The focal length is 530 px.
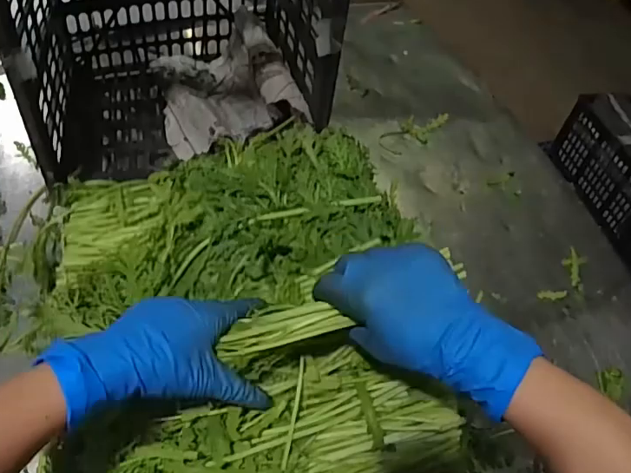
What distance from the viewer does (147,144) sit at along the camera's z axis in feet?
2.338

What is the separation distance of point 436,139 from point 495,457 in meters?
0.486

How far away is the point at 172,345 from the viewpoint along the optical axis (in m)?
0.320

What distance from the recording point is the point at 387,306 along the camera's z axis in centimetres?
33.5

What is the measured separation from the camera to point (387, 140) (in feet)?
2.605

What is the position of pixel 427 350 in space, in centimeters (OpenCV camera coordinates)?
(7.1, 6.9, 32.2)

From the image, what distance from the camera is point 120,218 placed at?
535mm

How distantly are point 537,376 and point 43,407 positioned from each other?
287 millimetres

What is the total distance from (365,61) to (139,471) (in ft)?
2.586

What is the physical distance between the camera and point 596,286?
0.701 meters

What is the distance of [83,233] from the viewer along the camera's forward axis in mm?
514

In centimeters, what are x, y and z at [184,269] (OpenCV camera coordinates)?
(-12.4, 3.1, 49.5)

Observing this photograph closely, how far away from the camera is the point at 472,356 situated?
312 mm

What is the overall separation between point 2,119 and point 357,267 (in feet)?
2.223

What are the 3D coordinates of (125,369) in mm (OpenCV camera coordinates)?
(-113, 78, 295)

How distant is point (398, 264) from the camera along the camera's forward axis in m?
0.344

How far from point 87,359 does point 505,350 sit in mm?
250
